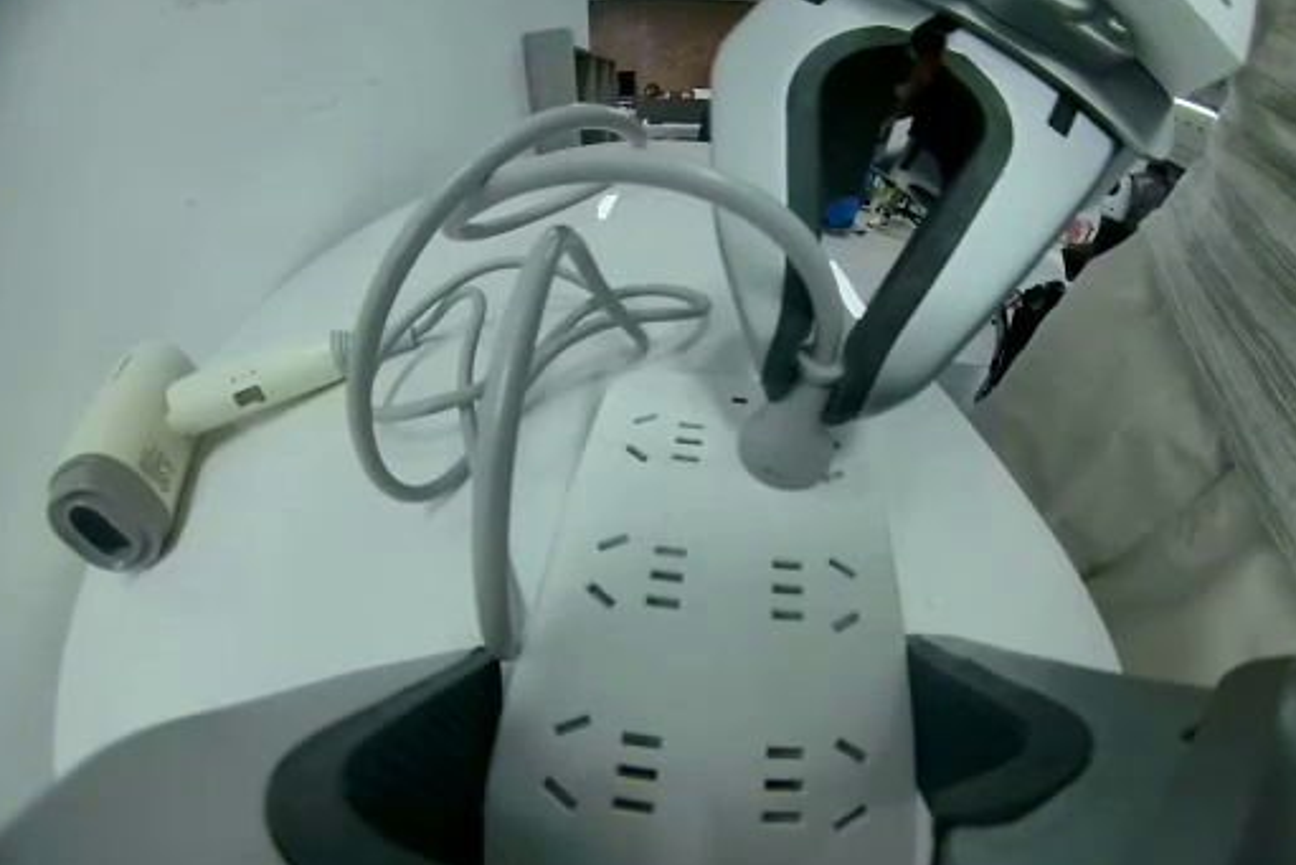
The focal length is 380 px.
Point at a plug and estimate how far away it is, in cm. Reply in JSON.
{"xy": [784, 440], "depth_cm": 10.7}
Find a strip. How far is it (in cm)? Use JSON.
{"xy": [703, 559], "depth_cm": 9.9}
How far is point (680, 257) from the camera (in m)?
0.255
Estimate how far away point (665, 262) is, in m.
0.248
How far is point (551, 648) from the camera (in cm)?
8.4
